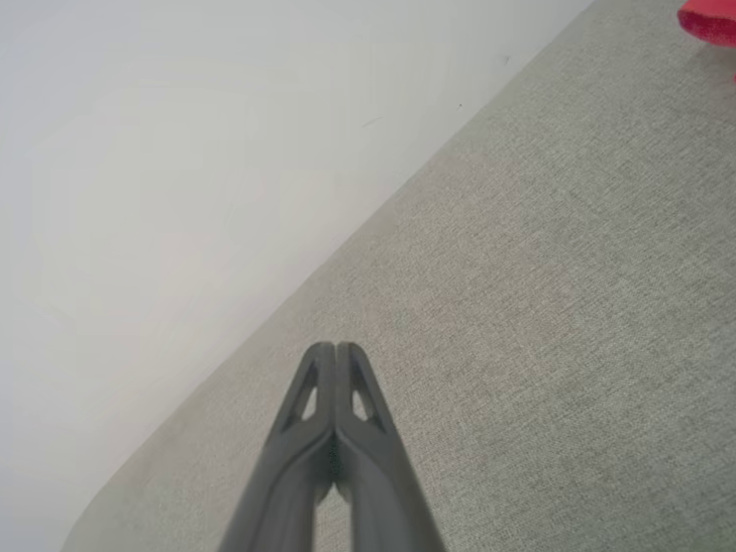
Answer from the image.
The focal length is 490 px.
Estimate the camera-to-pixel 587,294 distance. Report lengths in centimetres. Its depth is about 20.9 cm.
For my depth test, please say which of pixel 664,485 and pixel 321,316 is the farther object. I think pixel 321,316.
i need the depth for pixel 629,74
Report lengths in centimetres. It's 27.1 cm away.
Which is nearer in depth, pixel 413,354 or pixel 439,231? Pixel 413,354 is closest.
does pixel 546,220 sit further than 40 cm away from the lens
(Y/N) N.
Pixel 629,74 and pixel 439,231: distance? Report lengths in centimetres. 13.5 cm or so.
